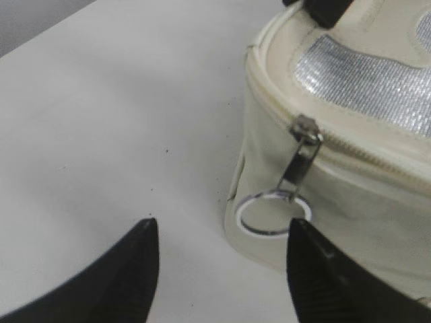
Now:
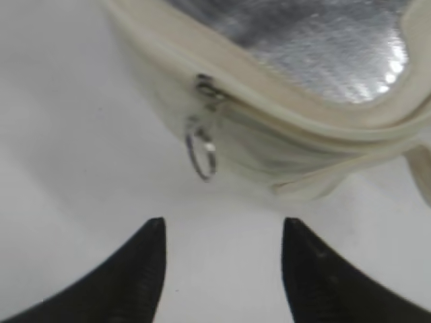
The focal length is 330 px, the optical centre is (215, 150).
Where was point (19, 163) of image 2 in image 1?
hidden
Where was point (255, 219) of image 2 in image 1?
out of view
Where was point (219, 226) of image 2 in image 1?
out of view
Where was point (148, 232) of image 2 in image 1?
on the gripper
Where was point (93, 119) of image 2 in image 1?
hidden
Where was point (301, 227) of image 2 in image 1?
on the gripper
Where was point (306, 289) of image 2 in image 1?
on the gripper
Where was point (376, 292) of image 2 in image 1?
on the gripper
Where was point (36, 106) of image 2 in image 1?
[67, 224]
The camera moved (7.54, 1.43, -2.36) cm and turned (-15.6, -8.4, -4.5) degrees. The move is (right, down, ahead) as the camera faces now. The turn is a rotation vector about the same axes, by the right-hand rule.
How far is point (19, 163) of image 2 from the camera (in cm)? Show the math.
In image 1: hidden, so can't triangulate
Depth by eye: about 24.9 cm
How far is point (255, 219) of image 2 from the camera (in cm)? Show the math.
In image 1: out of view, so can't triangulate
Depth by eye: about 22.6 cm
